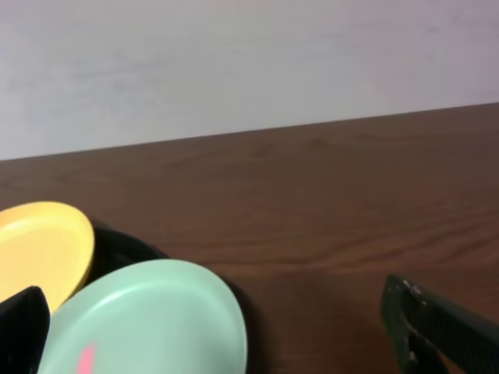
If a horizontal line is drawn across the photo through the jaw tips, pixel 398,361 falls below it.
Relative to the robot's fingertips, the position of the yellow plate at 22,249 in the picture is higher.
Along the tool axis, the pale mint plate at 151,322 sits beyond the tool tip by 13.0 centimetres.
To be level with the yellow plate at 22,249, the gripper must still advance 24.6 centimetres.
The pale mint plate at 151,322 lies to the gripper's left.
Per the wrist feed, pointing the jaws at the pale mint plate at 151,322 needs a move down.
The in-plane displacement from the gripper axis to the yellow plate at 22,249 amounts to 21.1 centimetres left and 15.6 centimetres down.
